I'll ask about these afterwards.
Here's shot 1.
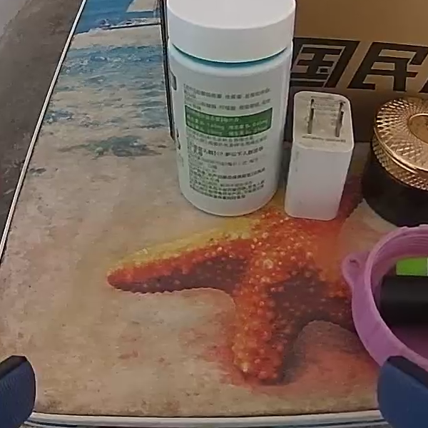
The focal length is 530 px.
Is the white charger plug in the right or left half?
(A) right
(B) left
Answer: (A)
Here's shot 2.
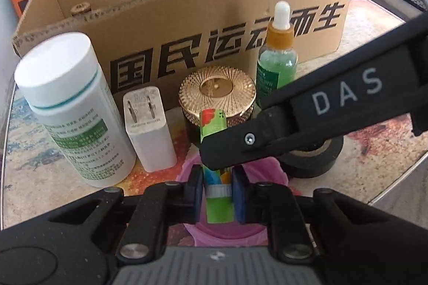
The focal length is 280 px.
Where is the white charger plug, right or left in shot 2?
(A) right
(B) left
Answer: (B)
